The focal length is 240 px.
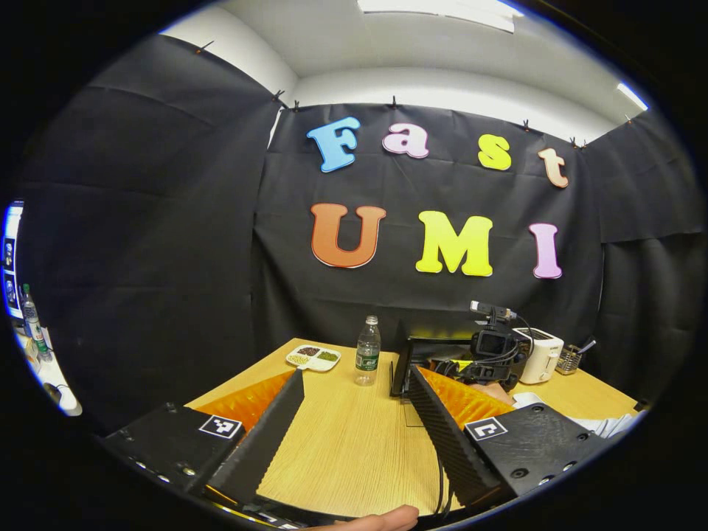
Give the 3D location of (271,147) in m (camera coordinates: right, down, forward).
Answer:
(-0.414, -0.658, 0.979)

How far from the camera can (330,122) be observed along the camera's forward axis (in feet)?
3.250

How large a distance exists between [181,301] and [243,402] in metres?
0.785

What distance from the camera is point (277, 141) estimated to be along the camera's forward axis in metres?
0.979

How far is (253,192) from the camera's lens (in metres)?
0.904

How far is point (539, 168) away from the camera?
84.1 centimetres

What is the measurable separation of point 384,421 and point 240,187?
39.81 inches

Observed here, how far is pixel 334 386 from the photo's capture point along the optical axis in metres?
0.550

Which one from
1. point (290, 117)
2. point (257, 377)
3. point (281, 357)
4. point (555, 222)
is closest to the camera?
point (257, 377)

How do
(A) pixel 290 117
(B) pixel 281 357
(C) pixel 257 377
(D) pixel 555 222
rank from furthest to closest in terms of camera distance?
1. (A) pixel 290 117
2. (D) pixel 555 222
3. (B) pixel 281 357
4. (C) pixel 257 377

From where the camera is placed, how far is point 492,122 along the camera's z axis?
35.38 inches

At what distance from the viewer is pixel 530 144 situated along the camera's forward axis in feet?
2.791

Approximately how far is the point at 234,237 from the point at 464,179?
1030 millimetres

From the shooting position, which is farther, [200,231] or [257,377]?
[200,231]

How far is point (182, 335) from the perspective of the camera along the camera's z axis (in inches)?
25.30

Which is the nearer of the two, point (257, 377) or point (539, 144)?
point (257, 377)

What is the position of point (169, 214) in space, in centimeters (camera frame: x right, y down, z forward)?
(-61.3, -19.6, 58.6)

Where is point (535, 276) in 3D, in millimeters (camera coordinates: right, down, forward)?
(807, 53, 827)

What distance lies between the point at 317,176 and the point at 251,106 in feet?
1.751

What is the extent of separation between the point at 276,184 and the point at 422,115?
2.766ft

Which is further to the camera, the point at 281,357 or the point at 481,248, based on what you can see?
the point at 481,248

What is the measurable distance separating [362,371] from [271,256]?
656mm

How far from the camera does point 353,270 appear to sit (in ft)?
3.130
